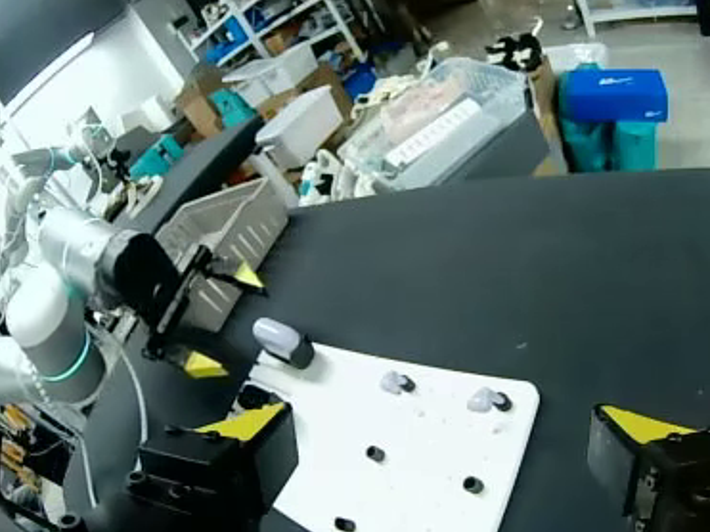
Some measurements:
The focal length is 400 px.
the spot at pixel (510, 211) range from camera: 0.38m.
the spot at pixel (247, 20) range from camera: 3.63m.
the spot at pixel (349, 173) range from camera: 1.09m.
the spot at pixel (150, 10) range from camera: 3.88m.
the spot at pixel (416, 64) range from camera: 3.44m.
